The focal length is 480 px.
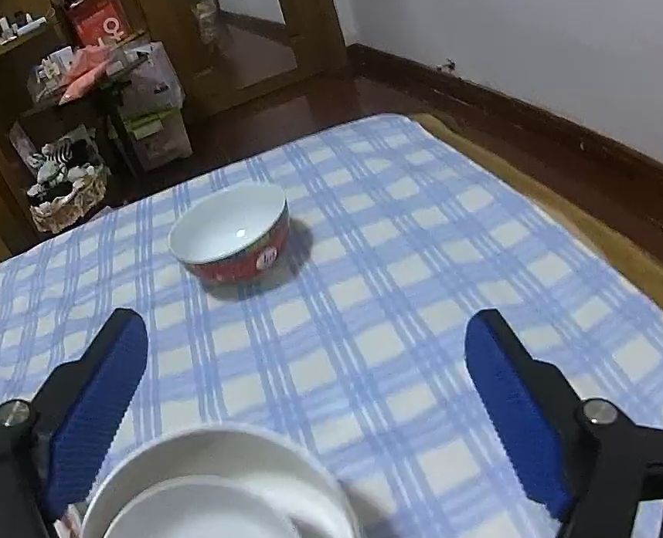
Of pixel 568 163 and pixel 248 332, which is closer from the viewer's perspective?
pixel 248 332

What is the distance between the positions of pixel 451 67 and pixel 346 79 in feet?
2.145

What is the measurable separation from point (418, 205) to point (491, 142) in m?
1.066

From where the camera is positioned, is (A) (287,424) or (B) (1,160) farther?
(B) (1,160)

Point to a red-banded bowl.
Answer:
[230, 238]

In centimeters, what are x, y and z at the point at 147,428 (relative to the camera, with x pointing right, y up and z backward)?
(-13.1, -12.0, -31.7)

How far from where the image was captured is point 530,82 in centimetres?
123.0

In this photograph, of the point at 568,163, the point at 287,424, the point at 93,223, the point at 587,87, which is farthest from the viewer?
the point at 568,163

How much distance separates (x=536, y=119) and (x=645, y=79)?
17.01 inches

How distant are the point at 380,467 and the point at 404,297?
13.9 cm

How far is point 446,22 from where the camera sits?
1.436 m

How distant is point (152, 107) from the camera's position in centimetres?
154.8

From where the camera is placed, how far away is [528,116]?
129.2 cm

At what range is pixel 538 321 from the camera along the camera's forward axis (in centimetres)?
32.0

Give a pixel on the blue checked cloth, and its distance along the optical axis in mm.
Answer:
[408,355], 323 mm

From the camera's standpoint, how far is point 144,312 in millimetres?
421

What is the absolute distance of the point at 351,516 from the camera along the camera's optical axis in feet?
0.626

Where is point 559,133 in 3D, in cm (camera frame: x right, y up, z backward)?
(65.2, 35.9, -120.7)

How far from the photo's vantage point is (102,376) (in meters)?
0.087

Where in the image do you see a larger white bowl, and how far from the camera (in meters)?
[331, 502], 0.214 meters
